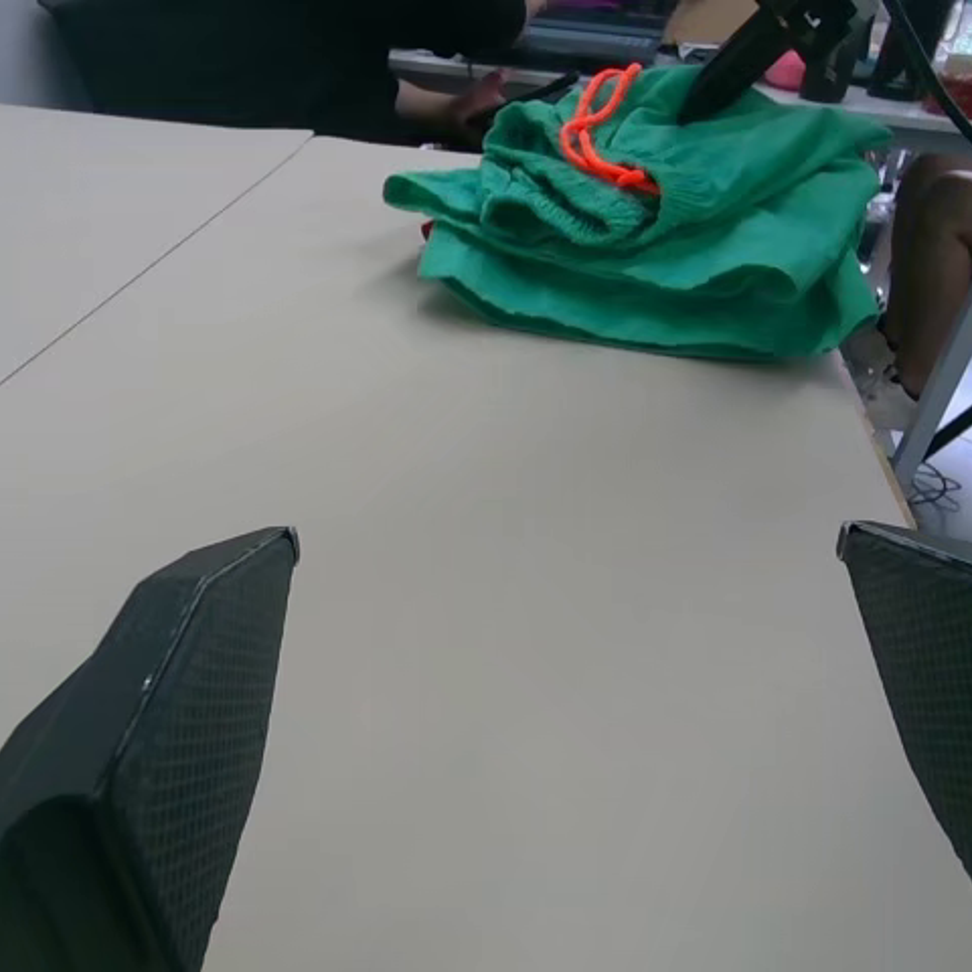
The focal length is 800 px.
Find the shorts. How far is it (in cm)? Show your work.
Pixel: (644, 225)
Opposite edges: (386, 182), (863, 227)
Size in pixels = sqrt((863 - 386)^2 + (227 - 182)^2) = 479 px
True size ≈ 25.5 cm
Depth = focal length * true size / size in pixels = 800 * 25.5 / 479 = 42.6 cm
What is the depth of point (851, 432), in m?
0.355
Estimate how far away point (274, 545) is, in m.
0.093
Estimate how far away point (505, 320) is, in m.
0.405
